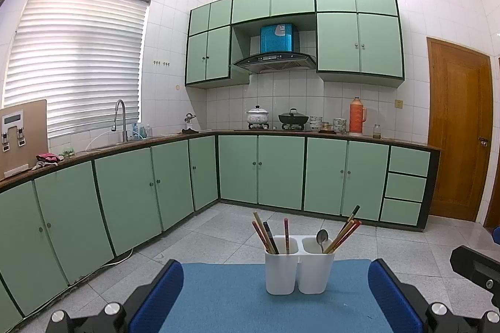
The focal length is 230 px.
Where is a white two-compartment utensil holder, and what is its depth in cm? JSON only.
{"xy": [306, 261], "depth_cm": 45.4}
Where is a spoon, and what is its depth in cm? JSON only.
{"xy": [322, 235], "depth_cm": 50.0}
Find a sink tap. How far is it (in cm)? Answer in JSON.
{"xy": [124, 138], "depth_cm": 156.5}
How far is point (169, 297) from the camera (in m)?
0.095
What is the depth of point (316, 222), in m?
2.022
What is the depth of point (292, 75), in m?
2.261
